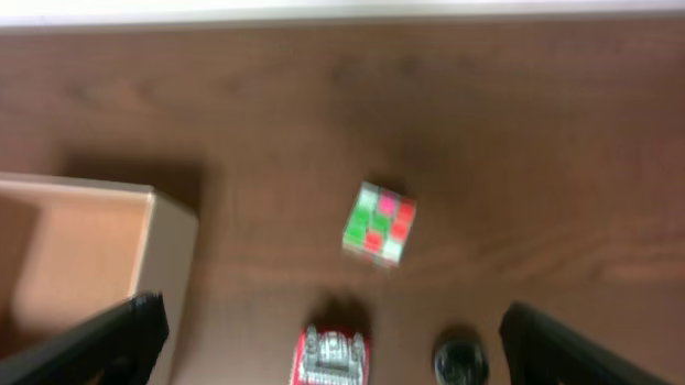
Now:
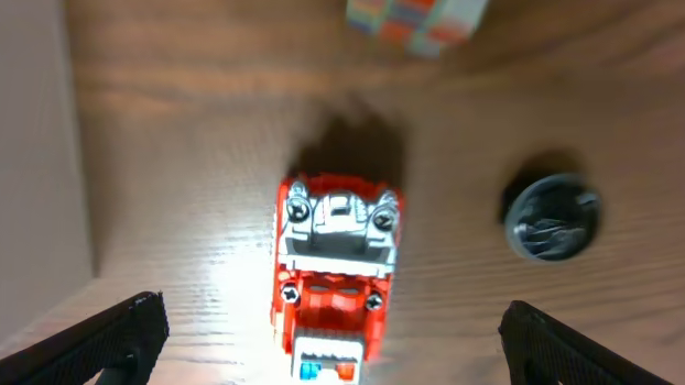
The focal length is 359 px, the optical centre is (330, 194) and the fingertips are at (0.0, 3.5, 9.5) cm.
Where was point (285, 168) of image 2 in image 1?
[302, 326]
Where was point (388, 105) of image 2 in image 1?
[363, 293]
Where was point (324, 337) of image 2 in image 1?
out of view
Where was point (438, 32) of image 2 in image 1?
[384, 259]
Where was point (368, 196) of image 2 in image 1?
[349, 340]
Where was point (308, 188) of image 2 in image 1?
[317, 334]
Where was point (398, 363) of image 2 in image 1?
out of view
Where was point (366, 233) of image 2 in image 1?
[347, 362]
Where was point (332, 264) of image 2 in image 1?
[328, 380]
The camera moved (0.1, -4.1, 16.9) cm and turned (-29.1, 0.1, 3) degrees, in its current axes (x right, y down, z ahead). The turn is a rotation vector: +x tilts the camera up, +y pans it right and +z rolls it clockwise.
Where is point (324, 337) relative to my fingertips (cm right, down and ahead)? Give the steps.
Same point in image 1: out of view, so can't triangulate
Depth by eye ≈ 15.2 cm
Right of the camera = (x − centre x) × depth / focal length = (324 − 330) × 15.2 / 359 = -0.3 cm
Down from the camera = (y − centre y) × depth / focal length = (337 − 194) × 15.2 / 359 = 6.1 cm
Offset = (right, down, depth) − fingertips = (-0.3, 6.1, 15.2) − (0.0, 3.5, 9.5) = (-0.3, 2.6, 5.7) cm
Between the fingers? no
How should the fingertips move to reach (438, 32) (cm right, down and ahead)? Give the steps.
Same point in image 1: (384, 259)
Lens distortion: small
Without the rotation = (384, 259) rotated by (29.1, -0.1, -3) degrees = (384, 68)
Disparity in x = 384 − 438 = -54 px
Pixels from centre = 384 − 330 = 54 px
Depth = (focal length × move right − pixels from centre × move ahead) / disparity = (359 × 0.1 − 54 × 16.9) / (-54) = (35.9 − 912.6) / (-54) = -876.7 / (-54) = 16.2 cm
Right of the camera = (x − centre x) × depth / focal length = (438 − 330) × 16.2 / 359 = 4.9 cm
Down from the camera = (y − centre y) × depth / focal length = (32 − 194) × 16.2 / 359 = -7.3 cm
Offset = (right, down, depth) − fingertips = (4.9, -7.3, 16.2) − (0.0, 3.5, 9.5) = (4.9, -10.8, 6.7) cm
Between the fingers? no
